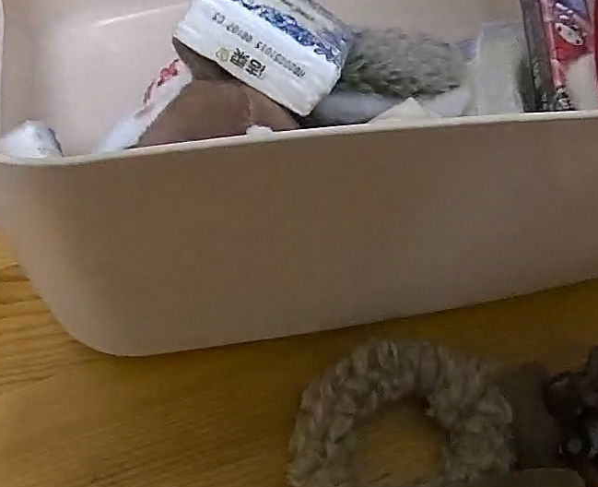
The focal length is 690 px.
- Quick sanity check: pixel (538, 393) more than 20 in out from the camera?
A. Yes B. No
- B
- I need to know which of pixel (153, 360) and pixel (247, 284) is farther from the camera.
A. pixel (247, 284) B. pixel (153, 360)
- B
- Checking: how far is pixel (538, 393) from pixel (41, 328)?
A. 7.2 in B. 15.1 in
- A
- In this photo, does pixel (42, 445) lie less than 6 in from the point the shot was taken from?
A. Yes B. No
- B
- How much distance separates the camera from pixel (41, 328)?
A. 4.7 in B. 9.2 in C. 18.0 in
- B
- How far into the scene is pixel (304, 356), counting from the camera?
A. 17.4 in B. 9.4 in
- B
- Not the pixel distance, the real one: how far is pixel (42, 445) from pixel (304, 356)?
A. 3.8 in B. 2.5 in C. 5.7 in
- A
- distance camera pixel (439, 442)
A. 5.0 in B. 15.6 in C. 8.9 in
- C
